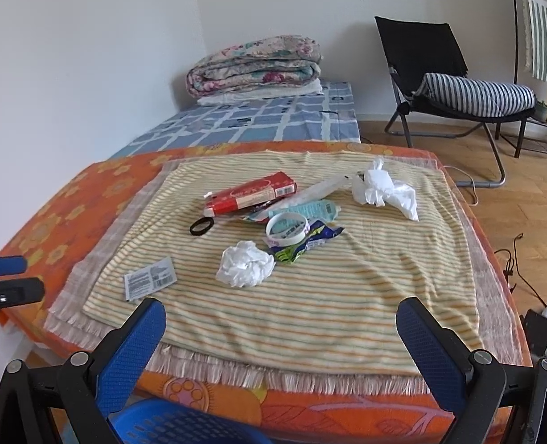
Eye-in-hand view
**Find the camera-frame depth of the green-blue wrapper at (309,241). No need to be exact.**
Around 14in

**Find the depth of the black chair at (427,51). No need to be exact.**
Around 47in

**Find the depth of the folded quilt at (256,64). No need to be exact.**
Around 50in

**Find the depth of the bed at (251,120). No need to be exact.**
Around 40in

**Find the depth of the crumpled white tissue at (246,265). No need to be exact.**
Around 12in

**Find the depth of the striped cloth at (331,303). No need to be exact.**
Around 12in

